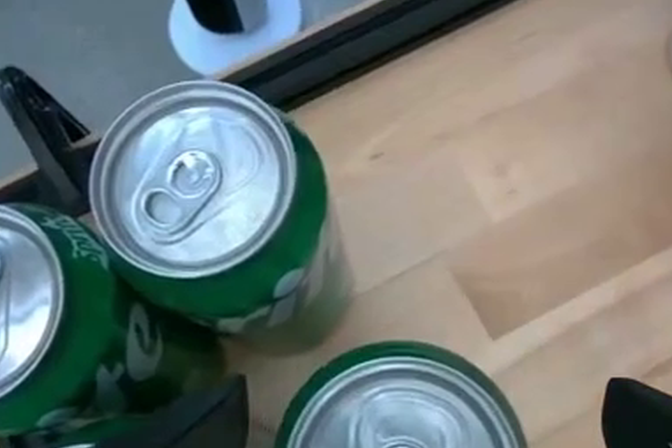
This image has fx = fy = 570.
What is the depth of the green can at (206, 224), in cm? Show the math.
Real size ≈ 5.9 cm
Opposite edges: (114, 248), (327, 194)
Size in the image = √((327 - 114)² + (248 - 194)²) = 220 px
Depth = focal length · real size / size in the image = 570 · 5.9 / 220 = 15.3 cm
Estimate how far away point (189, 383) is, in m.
0.226
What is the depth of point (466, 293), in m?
0.266
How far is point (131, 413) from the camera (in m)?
0.193
